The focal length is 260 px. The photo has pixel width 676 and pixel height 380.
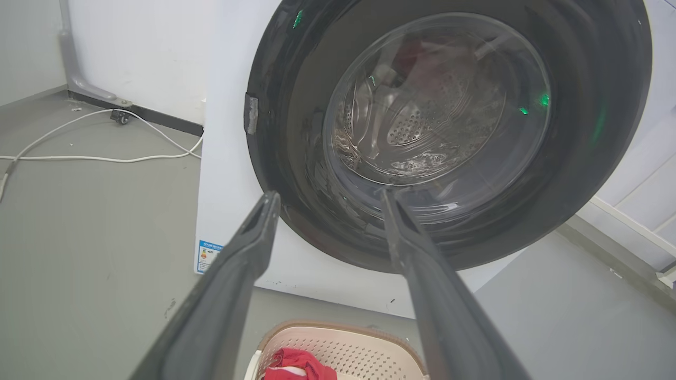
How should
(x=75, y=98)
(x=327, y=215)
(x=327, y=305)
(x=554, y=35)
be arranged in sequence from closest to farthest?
(x=554, y=35) → (x=327, y=215) → (x=327, y=305) → (x=75, y=98)

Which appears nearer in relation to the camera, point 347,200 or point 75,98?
point 347,200

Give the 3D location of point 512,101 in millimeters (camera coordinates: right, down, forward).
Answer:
(251, -116, 361)

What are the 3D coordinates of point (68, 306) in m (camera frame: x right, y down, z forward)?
(-0.529, 0.246, 0.479)

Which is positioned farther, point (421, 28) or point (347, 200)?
point (347, 200)

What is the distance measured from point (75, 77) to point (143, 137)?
33.1cm

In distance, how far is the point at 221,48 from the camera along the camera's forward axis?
1.012ft

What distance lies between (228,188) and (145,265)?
363 millimetres

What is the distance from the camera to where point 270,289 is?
634mm

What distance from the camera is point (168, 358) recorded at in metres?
0.052

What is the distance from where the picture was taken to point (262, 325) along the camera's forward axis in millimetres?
563

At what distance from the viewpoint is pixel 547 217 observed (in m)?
0.394

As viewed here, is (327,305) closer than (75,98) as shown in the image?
Yes

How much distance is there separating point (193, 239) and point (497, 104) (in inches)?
29.49

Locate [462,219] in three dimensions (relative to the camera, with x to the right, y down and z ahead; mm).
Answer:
(215, 64, 440)

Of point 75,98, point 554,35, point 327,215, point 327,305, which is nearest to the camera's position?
point 554,35

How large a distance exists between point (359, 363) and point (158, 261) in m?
0.517

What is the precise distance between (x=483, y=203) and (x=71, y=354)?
76.4 centimetres

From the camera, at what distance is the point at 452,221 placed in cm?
44.4

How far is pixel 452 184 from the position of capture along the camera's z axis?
1.504ft

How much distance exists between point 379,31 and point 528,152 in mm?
279

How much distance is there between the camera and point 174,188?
818 millimetres

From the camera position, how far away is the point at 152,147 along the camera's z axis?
0.941m
